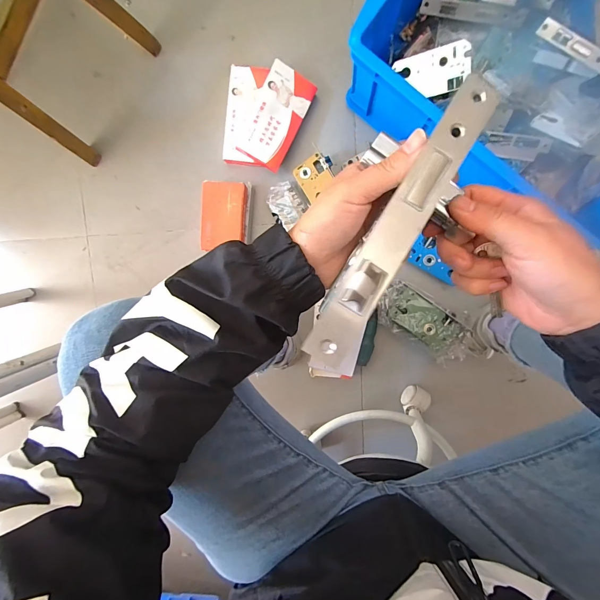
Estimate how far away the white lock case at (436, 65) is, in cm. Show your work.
Edges: (392, 69), (470, 43)
Physical size ~ 13.8 cm
Size in pixels = sqrt((470 - 392)**2 + (69 - 43)**2) = 82 px
Focal length ~ 310 px
Depth = focal length * physical size / size in pixels = 310 * 13.8 / 82 = 52.2 cm
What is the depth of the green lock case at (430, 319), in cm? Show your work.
Edges: (384, 296), (467, 351)
Physical size ~ 19.7 cm
Size in pixels = sqrt((467 - 384)**2 + (351 - 296)**2) = 100 px
Depth = focal length * physical size / size in pixels = 310 * 19.7 / 100 = 61.1 cm
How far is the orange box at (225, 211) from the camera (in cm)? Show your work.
Edges: (209, 180), (209, 251)
Physical size ~ 14.3 cm
Size in pixels = 251 - 180 = 71 px
Depth = focal length * physical size / size in pixels = 310 * 14.3 / 71 = 62.4 cm
